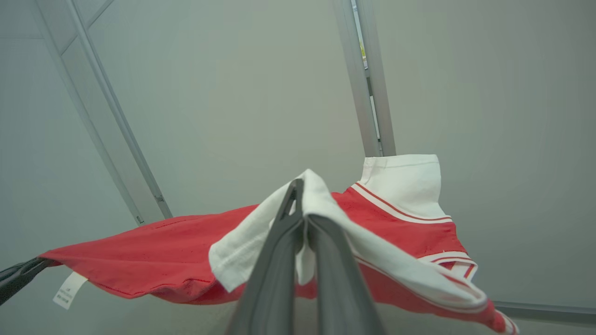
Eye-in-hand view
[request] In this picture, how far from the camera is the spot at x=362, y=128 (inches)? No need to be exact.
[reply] 22 inches
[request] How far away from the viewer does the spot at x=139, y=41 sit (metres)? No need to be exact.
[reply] 0.73 metres
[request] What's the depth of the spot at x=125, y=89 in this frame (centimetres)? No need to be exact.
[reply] 84 centimetres
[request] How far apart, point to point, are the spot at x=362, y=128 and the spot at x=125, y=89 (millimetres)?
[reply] 876 millimetres
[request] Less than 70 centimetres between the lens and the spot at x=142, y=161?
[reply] no
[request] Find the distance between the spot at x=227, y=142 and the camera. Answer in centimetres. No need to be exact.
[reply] 74 centimetres
